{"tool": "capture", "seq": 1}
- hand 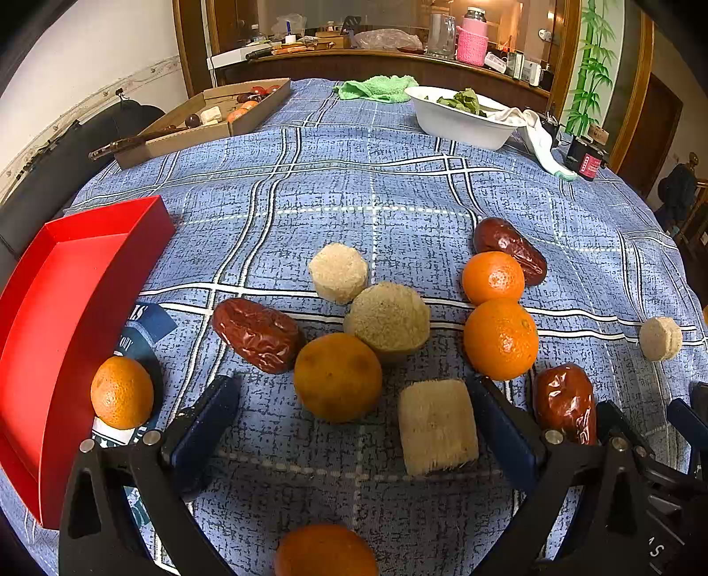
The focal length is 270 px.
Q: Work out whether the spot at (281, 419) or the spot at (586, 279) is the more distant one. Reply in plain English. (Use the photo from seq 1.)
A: the spot at (586, 279)
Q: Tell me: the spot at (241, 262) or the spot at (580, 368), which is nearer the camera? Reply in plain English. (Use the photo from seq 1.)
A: Going with the spot at (580, 368).
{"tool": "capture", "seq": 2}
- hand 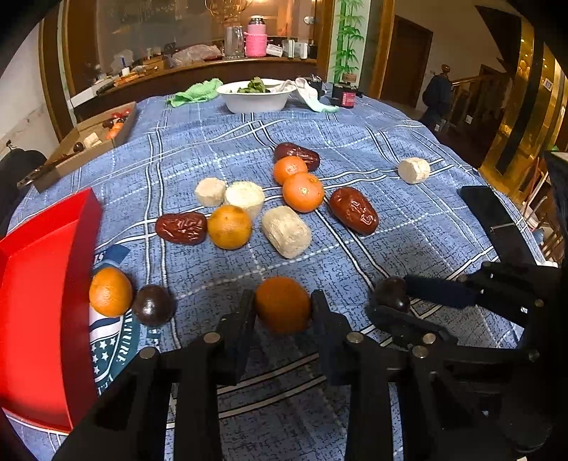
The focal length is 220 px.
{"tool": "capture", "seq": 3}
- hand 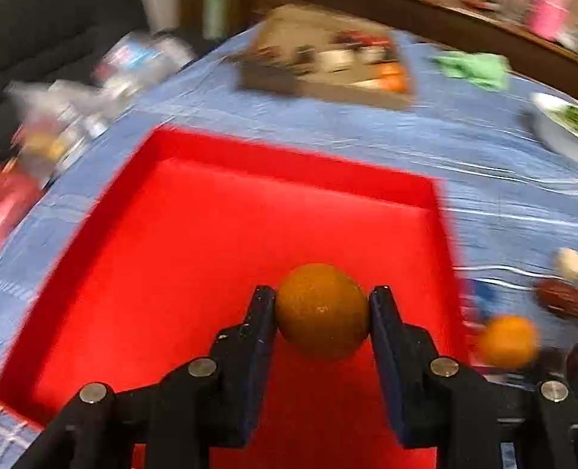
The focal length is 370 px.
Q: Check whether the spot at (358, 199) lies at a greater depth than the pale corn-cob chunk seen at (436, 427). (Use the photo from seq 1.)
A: Yes
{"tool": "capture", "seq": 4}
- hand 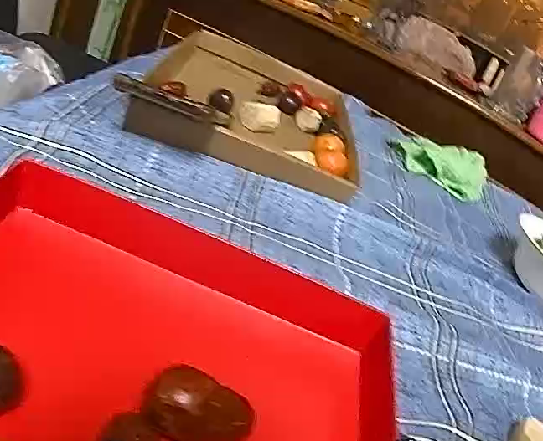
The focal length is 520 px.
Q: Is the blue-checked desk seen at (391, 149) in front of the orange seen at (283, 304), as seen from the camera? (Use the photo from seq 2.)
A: No
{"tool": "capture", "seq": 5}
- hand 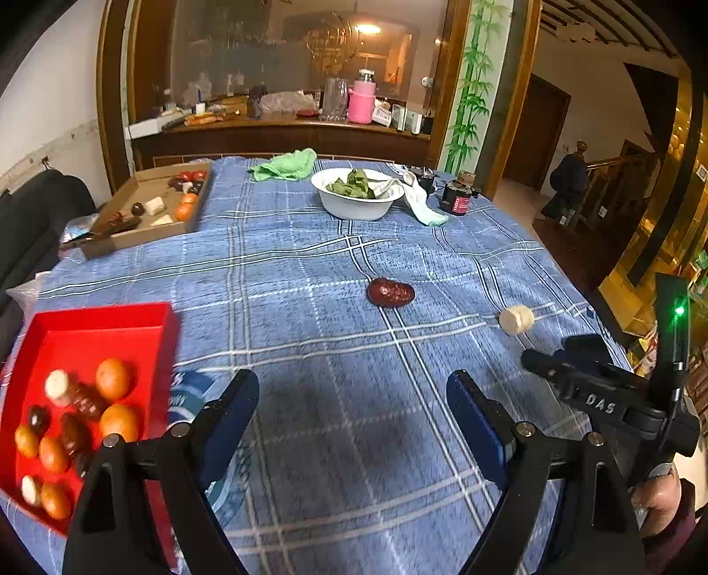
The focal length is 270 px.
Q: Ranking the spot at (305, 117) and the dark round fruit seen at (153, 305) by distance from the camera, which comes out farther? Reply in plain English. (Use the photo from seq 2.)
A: My answer is the spot at (305, 117).
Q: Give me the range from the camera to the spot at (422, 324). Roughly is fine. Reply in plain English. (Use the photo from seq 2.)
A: Depth: 9 cm.
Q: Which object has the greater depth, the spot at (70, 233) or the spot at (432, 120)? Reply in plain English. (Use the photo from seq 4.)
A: The spot at (432, 120).
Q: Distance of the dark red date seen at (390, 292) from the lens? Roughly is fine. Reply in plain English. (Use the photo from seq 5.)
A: 28 cm from the camera.
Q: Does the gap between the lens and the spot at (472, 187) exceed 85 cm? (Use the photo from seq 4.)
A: No
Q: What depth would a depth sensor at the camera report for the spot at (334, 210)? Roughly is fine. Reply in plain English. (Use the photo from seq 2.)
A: About 18 cm.
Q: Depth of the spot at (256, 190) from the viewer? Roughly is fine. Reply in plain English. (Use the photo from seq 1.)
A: The camera is 18 cm from the spot at (256, 190).
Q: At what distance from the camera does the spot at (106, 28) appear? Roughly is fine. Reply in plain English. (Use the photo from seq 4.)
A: The camera is 138 cm from the spot at (106, 28).
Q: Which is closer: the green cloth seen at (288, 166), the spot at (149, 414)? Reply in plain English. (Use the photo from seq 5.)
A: The spot at (149, 414), I think.
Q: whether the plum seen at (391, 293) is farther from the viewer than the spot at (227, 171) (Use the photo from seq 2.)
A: No
